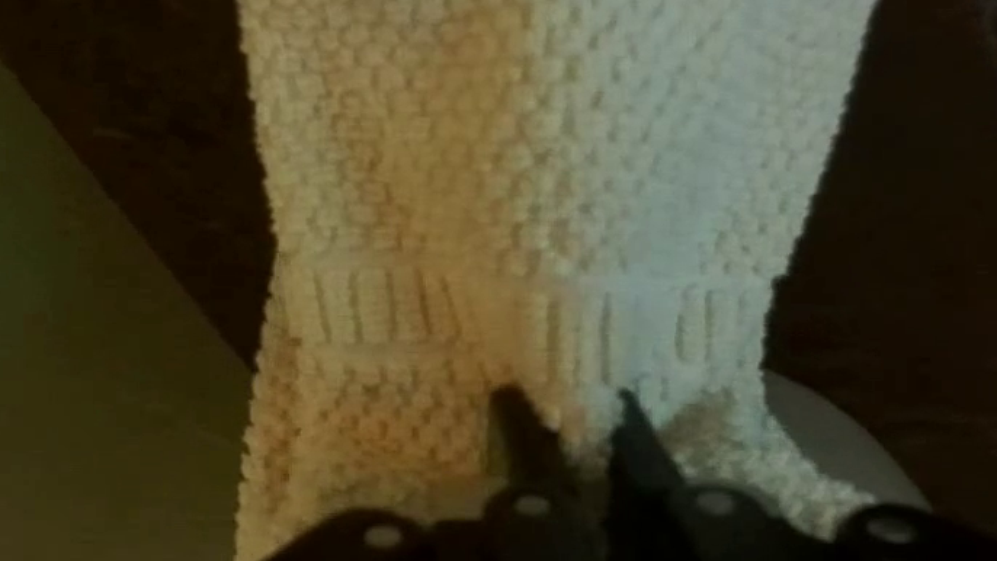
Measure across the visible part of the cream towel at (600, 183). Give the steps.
Real span ≈ 8.5 cm
Edges: (267, 183), (813, 184)
Span in pixels = √((813 − 267)² + (184 − 183)²) = 546 px
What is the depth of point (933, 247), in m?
0.244
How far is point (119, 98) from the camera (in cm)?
28.7
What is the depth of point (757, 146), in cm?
15.9
